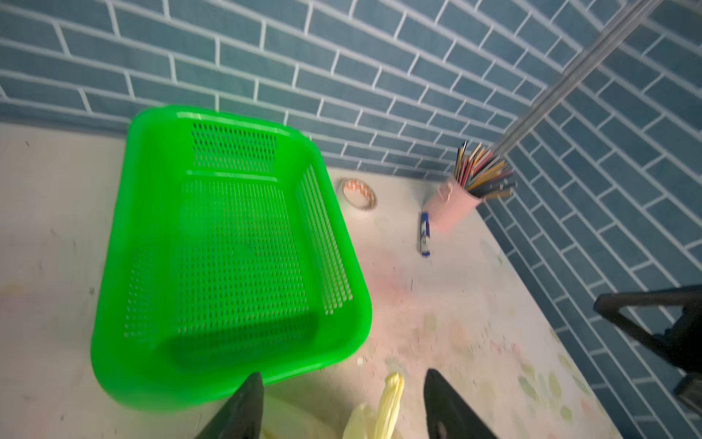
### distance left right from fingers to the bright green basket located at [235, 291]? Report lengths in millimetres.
left by 148

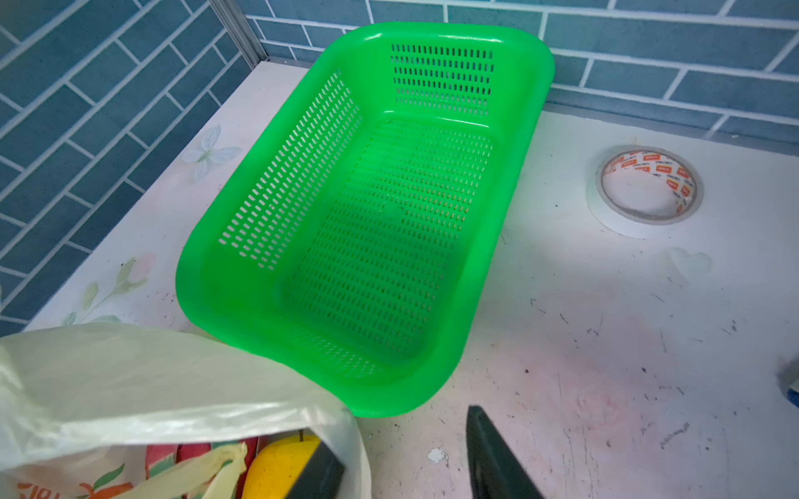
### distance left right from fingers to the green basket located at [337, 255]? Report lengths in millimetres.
left by 79

